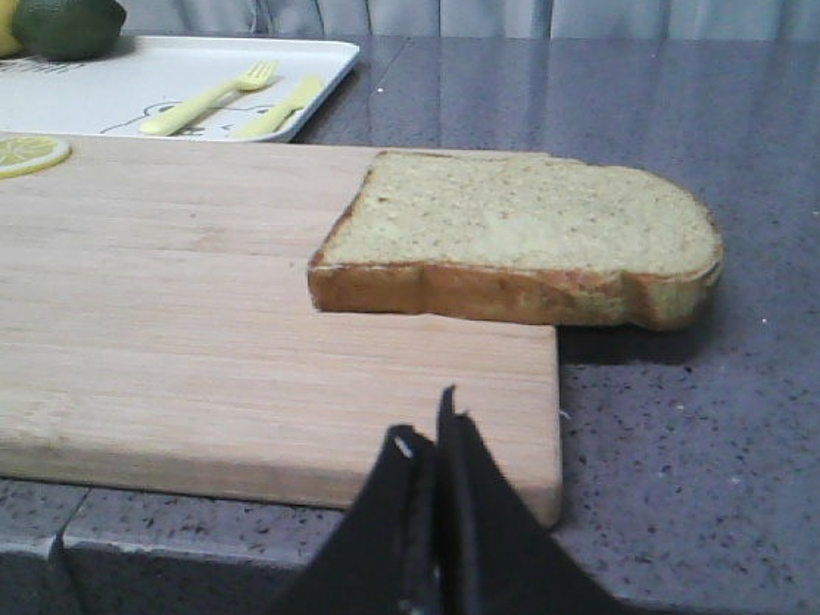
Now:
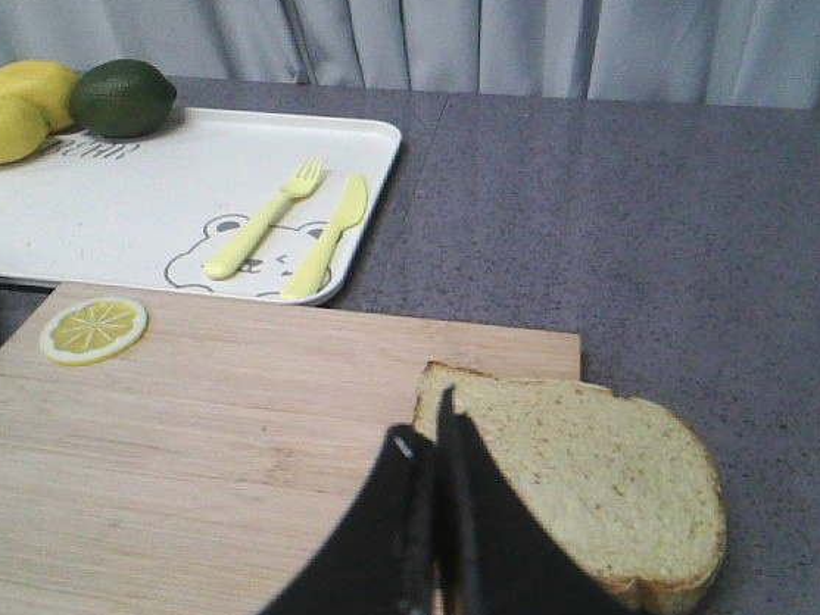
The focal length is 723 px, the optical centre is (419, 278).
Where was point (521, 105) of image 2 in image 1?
[484, 41]
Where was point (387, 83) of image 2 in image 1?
[348, 26]
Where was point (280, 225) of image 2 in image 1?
[227, 108]
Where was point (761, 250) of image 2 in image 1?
[736, 117]
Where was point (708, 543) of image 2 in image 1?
[704, 252]
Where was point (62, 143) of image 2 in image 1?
[3, 64]
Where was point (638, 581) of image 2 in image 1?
[623, 275]
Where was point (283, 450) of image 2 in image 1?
[213, 229]
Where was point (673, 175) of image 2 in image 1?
[640, 77]
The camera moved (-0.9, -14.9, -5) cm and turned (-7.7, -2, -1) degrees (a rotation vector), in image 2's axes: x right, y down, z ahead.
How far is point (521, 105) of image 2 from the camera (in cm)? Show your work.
Match in image 1: (484, 41)
Lens distortion: small
Corrected for the turn = (484, 41) rotated by (7.7, 2, 1) degrees = (519, -72)
Shift in y = -72 - 105 = -177 px
Pixels from centre = -72 - 278 = -350 px
Depth = (focal length * move down - pixels from centre * move ahead) / shift = (723 * (-14.9) - (-350) * (-5)) / (-177) = (-10772.7 - 1750) / (-177) = -12522.7 / (-177) = 70.7 cm
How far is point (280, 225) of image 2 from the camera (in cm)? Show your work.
Match in image 1: (227, 108)
Lens distortion: small
Corrected for the turn = (227, 108) rotated by (7.7, 2, 1) degrees = (250, 0)
Shift in y = 0 - 225 = -225 px
Pixels from centre = 0 - 278 = -278 px
Depth = (focal length * move down - pixels from centre * move ahead) / shift = (723 * (-14.9) - (-278) * (-5)) / (-225) = (-10772.7 - 1390) / (-225) = -12162.7 / (-225) = 54.1 cm
